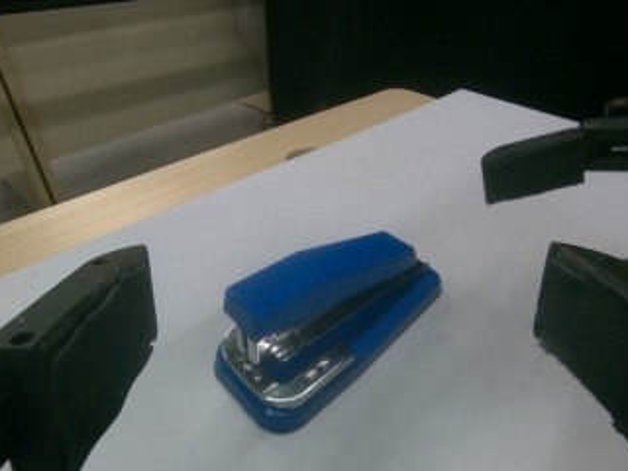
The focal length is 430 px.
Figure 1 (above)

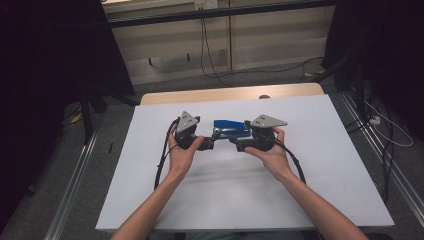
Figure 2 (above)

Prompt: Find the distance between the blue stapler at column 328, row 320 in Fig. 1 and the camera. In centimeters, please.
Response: 20.4 centimetres

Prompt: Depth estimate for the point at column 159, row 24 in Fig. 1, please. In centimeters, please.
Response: 130.8 centimetres

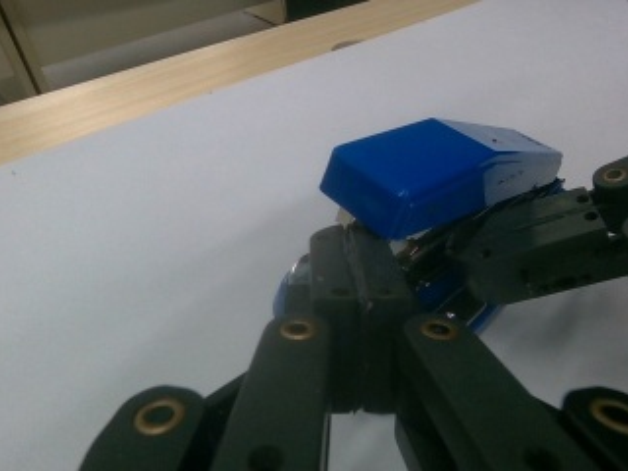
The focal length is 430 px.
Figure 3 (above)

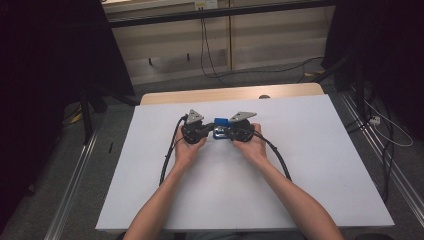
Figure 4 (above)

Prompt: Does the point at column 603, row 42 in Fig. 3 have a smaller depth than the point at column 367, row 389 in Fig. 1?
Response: no

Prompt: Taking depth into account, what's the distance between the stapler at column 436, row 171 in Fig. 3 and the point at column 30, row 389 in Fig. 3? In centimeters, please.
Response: 13.1 centimetres

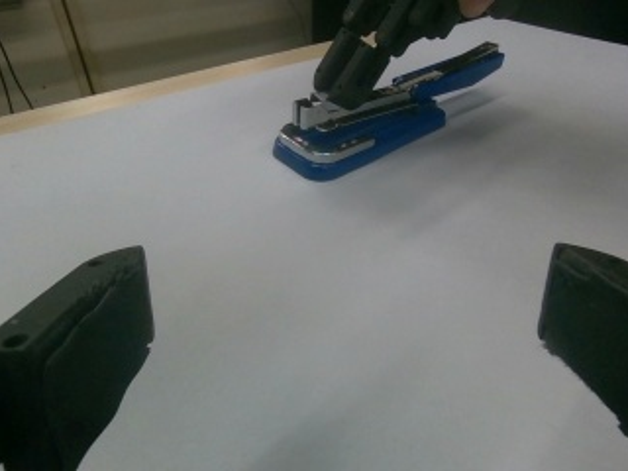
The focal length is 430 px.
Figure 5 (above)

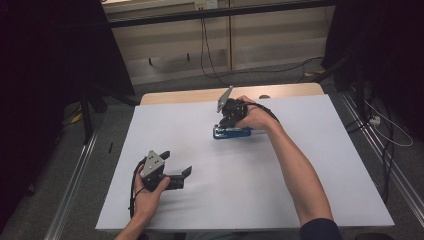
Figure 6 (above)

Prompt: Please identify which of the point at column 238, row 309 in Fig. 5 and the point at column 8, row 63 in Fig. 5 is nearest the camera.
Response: the point at column 238, row 309 in Fig. 5

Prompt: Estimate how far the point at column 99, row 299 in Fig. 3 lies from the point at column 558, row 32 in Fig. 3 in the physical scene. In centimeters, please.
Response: 37.2 centimetres

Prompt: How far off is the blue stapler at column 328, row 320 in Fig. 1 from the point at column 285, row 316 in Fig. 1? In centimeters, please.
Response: 3.8 centimetres

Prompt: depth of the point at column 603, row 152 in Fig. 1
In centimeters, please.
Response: 17.1 centimetres

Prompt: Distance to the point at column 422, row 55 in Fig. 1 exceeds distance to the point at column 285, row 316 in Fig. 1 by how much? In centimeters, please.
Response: 76.6 centimetres

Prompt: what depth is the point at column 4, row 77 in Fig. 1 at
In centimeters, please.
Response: 108.4 centimetres

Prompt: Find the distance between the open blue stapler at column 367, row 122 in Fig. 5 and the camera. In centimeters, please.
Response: 28.8 centimetres

